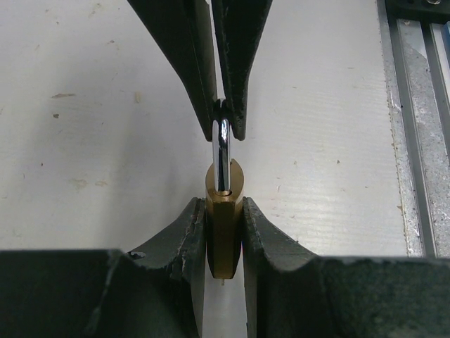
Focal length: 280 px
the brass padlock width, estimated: 0.015 metres
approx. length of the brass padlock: 0.068 metres
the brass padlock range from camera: 0.114 metres
